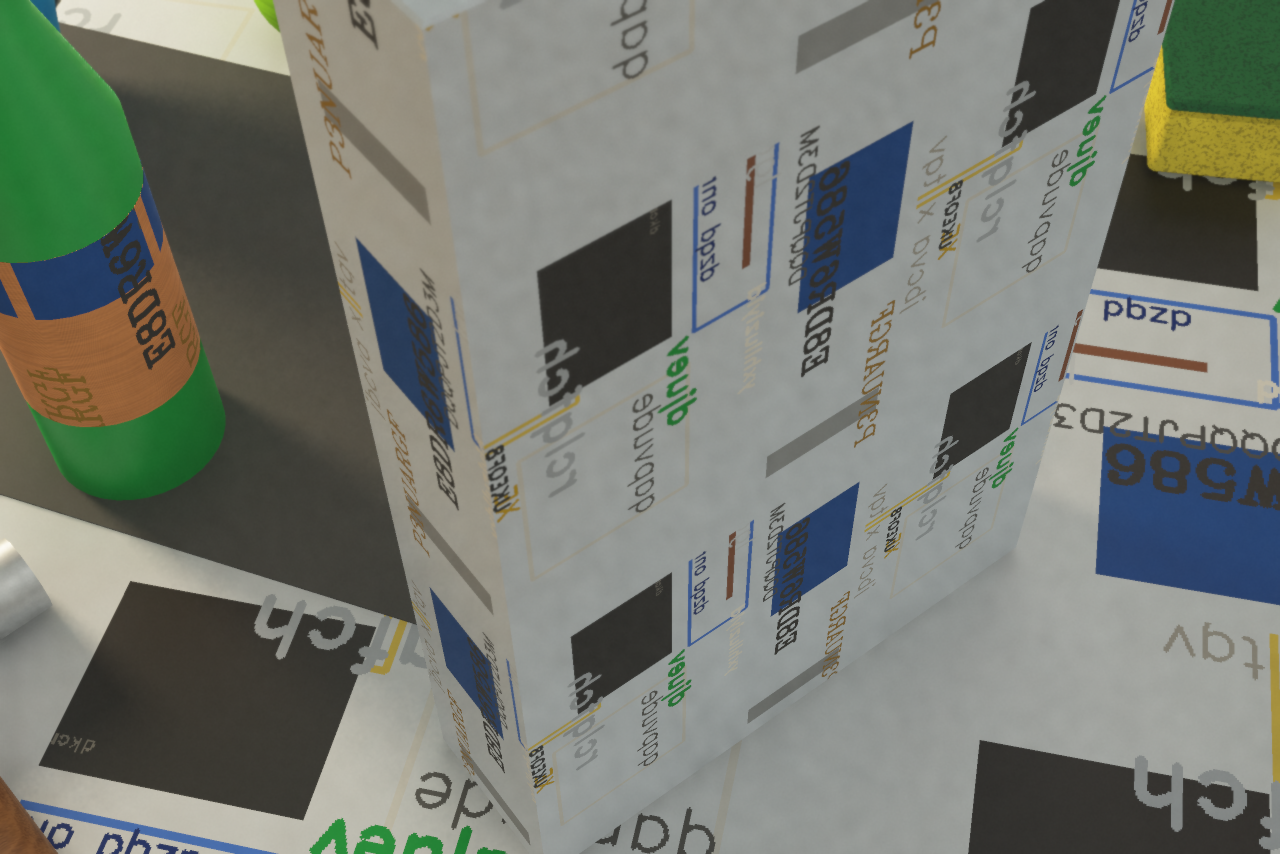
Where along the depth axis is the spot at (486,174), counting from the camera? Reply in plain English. About 10.3 in.
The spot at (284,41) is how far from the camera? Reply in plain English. Around 11.4 in.
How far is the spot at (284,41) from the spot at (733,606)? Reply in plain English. They're about 7.9 in apart.
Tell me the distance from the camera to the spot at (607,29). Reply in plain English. Maybe 10.2 in.
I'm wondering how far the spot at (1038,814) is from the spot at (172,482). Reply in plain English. Best guess: 11.9 in.
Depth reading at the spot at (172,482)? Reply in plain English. Estimated at 21.8 in.
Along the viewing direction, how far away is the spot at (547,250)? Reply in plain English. That's 11.2 in.
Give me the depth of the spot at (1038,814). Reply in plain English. Roughly 18.8 in.
